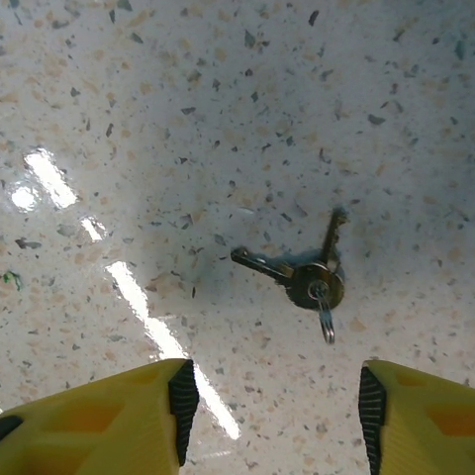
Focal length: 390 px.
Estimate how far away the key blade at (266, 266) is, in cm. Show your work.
Actual size: about 1.8 cm
Edges: (233, 250), (290, 278)
Apparent size = sqrt((290 - 233)^2 + (278 - 250)^2) = 64 px
Depth = focal length * actual size / apparent size = 390 * 1.8 / 64 = 11.0 cm
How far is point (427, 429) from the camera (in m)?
0.06
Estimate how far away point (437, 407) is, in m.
0.07
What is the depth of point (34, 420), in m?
0.06
